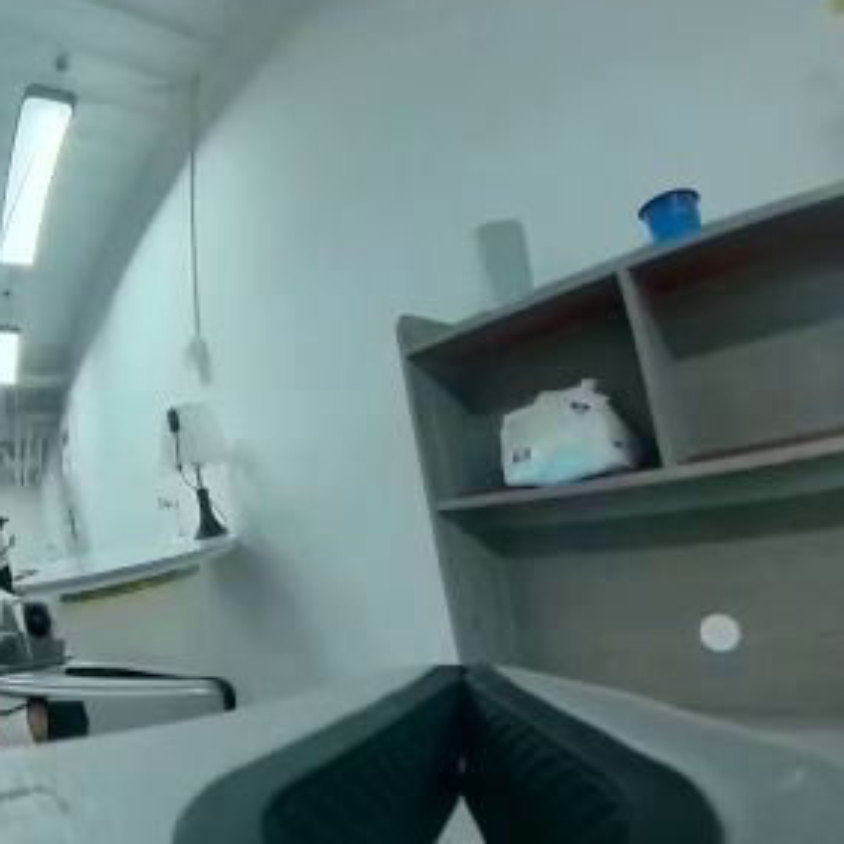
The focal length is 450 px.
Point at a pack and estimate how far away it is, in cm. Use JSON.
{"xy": [574, 433], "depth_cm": 48.9}
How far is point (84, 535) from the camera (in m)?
3.184
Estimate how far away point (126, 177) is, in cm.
186.7
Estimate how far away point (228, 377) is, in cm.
122.0
